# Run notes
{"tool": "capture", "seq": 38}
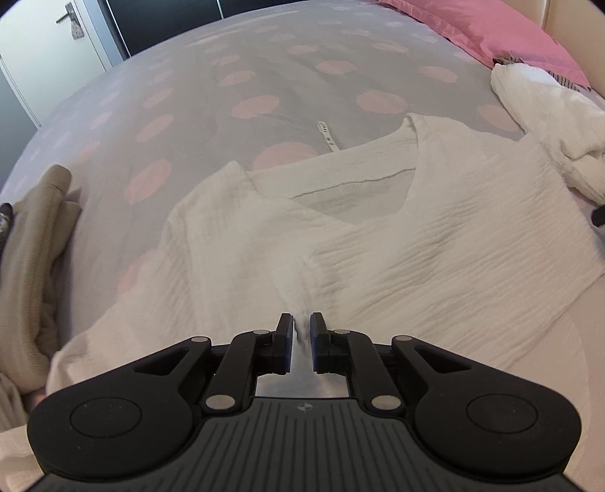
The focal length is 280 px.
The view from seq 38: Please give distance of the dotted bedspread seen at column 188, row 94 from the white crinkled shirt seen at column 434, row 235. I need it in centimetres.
47.9 cm

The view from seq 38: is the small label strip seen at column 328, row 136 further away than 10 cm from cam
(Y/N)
Y

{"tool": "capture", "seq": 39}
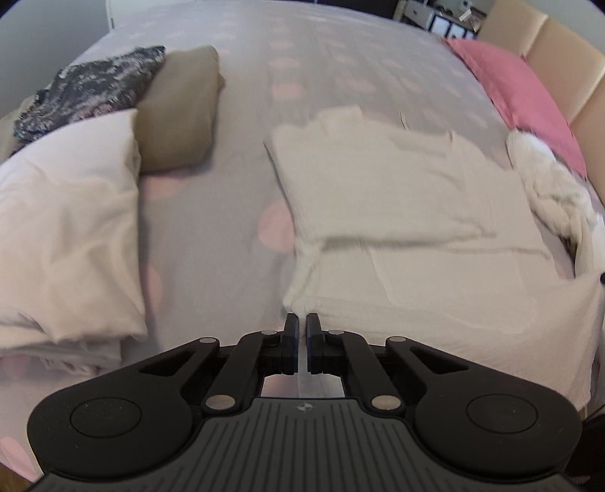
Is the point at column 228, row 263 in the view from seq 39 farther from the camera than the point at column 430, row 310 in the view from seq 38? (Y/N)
Y

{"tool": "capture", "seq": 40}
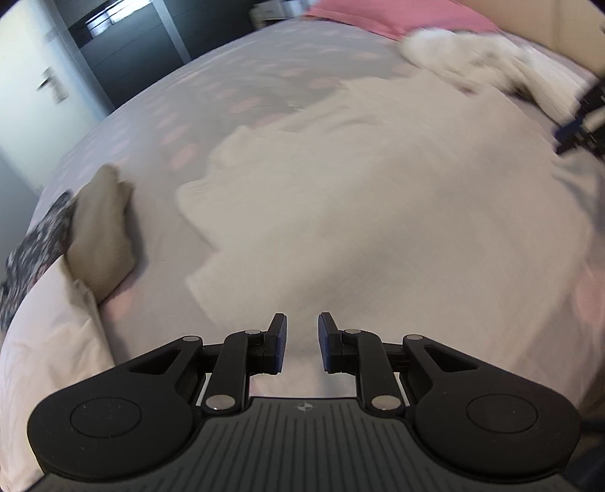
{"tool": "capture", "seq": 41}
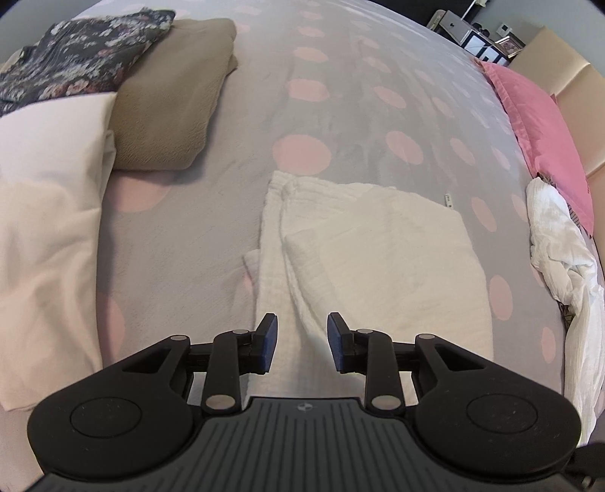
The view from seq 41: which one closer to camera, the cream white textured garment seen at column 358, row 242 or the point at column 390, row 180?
the cream white textured garment seen at column 358, row 242

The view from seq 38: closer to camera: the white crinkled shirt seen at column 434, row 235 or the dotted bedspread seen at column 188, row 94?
the white crinkled shirt

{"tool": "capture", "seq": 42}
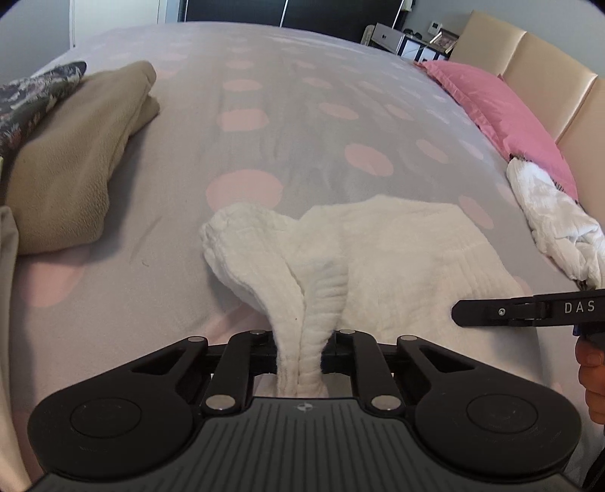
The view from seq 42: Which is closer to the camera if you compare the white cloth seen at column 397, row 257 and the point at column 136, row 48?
the white cloth seen at column 397, row 257

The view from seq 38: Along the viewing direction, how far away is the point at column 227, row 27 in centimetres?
75.1 cm

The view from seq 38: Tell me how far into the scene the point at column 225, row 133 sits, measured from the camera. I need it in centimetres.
33.5 cm

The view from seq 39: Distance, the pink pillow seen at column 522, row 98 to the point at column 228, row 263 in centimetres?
105.2 cm

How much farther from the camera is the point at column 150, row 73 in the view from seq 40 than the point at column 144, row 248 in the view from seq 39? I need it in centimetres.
143.6 cm

